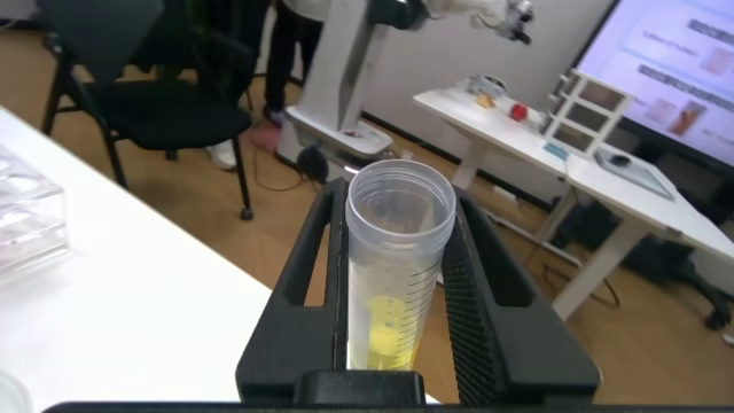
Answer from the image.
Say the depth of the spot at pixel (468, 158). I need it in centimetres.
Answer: It's roughly 144.3 centimetres from the lens.
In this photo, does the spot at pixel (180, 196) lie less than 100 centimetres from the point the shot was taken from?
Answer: no
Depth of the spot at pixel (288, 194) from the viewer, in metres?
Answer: About 1.878 metres from the camera.
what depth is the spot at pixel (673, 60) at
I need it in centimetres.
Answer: Somewhere near 206.6 centimetres.
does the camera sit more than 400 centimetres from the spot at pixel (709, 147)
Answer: no
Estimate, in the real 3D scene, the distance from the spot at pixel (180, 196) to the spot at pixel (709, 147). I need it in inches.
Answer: I'd say 113.0 inches.
